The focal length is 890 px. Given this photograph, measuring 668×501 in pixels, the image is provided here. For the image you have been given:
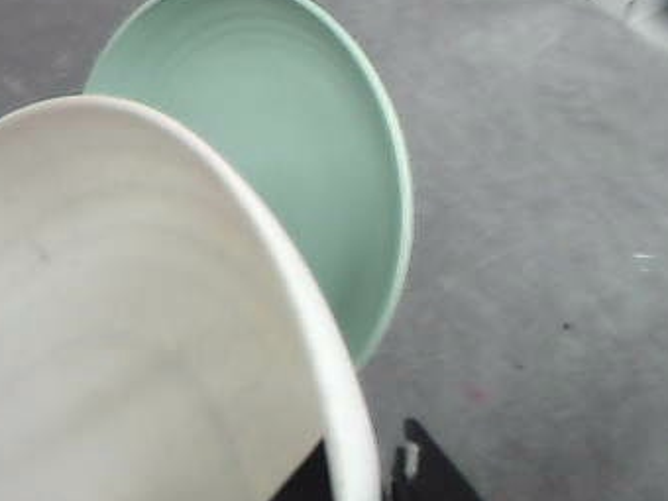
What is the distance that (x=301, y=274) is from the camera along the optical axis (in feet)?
0.39

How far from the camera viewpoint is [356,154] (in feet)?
1.25

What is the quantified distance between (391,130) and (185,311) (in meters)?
0.18

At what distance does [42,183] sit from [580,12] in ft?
2.42

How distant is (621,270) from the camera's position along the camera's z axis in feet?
1.96

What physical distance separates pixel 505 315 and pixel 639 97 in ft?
1.05

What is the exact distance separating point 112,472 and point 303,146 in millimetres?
232

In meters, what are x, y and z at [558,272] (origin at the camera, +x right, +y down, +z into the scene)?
(0.148, 0.014, 0.581)

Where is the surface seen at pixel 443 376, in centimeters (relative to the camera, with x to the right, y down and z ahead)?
(6.1, 7.1, 49.9)

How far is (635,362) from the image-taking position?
0.54 m

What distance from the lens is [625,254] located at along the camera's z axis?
61.0cm

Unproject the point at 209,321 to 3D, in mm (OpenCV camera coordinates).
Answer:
(-25, 14, 182)

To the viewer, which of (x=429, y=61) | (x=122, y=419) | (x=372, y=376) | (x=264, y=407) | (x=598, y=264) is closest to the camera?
(x=264, y=407)

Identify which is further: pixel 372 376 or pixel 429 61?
pixel 429 61

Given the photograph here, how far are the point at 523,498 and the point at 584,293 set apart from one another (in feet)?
0.55

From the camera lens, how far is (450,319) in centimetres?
53.1

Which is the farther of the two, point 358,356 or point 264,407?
point 358,356

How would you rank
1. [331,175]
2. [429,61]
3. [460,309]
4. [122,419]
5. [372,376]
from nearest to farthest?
[122,419] < [331,175] < [372,376] < [460,309] < [429,61]

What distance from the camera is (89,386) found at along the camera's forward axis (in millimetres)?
206

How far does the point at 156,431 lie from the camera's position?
0.632 feet

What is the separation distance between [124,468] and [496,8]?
2.290ft

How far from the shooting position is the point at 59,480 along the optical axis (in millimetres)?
205

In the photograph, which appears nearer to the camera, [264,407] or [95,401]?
[264,407]
